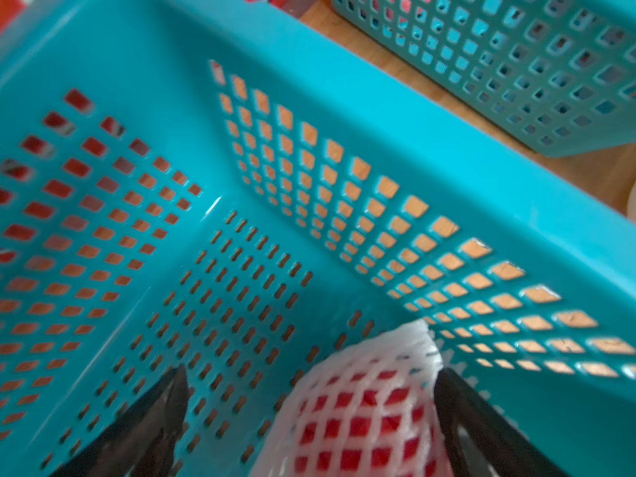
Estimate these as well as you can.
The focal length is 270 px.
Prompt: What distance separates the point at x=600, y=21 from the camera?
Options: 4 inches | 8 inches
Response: 4 inches

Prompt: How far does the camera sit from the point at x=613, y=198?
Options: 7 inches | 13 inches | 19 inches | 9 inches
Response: 7 inches

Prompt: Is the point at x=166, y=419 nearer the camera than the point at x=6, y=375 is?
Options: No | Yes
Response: Yes

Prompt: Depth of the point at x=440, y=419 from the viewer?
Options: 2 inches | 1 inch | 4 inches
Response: 4 inches

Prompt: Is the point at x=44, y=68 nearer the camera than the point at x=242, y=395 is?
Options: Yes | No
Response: Yes

